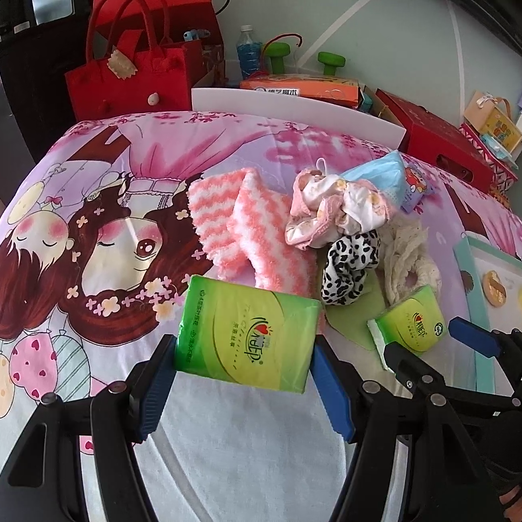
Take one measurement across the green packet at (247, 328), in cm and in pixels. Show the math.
Real span ≈ 4.5 cm
Endpoints: (236, 382), (256, 288)
Span in pixels = √((256 - 236)² + (382 - 288)²) = 96 px
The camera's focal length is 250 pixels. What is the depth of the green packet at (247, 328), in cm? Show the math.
Distance from the camera = focal length · real span / span in pixels = 250 · 4.5 / 96 = 11.7 cm
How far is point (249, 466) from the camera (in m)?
0.131
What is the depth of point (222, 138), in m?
0.304
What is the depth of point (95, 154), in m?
0.270
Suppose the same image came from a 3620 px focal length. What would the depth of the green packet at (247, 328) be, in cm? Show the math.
Distance from the camera = focal length · real span / span in pixels = 3620 · 4.5 / 96 = 169.7 cm
